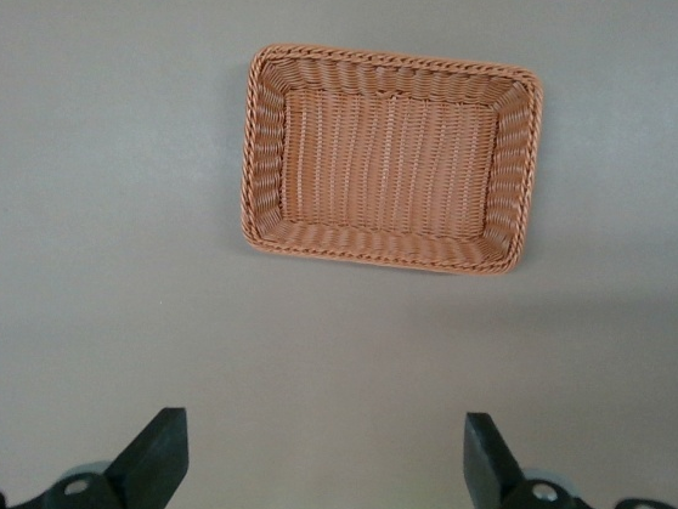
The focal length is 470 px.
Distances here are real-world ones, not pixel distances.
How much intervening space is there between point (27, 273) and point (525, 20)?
747 millimetres

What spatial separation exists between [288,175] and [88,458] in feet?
1.697

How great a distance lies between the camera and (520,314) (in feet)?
2.076

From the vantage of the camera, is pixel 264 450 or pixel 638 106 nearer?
pixel 638 106

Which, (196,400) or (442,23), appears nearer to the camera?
(442,23)

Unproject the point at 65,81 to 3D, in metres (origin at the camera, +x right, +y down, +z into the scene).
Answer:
(-0.358, -0.226, 0.628)

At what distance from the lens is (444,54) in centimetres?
59.1

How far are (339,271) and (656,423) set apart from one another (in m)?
0.497

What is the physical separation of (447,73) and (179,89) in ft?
1.123

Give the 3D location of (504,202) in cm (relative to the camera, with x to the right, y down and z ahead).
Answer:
(20.5, -6.4, 57.4)

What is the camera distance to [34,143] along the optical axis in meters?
0.642

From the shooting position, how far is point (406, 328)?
0.646 m

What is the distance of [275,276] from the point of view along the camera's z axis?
2.125ft

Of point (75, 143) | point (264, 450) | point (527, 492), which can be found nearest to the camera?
point (527, 492)

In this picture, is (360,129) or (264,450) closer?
(360,129)

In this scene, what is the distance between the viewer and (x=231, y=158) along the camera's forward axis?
2.061ft

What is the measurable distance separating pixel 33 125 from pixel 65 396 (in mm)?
383

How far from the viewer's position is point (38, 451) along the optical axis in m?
0.709

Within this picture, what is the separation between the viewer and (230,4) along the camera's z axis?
23.61 inches

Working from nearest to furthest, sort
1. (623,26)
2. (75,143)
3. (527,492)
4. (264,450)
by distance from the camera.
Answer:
(527,492), (623,26), (75,143), (264,450)

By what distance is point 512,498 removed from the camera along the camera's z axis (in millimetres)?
105

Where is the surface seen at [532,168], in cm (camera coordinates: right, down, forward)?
(22.7, -10.1, 54.2)

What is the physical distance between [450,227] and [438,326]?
5.37 inches
